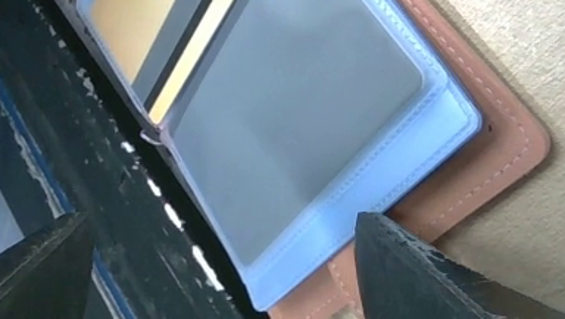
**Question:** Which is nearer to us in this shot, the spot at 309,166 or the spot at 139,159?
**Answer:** It's the spot at 309,166.

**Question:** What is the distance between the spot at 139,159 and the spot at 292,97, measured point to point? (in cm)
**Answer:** Somewhere around 9.3 cm.

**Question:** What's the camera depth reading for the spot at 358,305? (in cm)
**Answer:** It's about 17.8 cm away.

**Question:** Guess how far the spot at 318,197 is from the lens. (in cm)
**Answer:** About 16.7 cm from the camera.

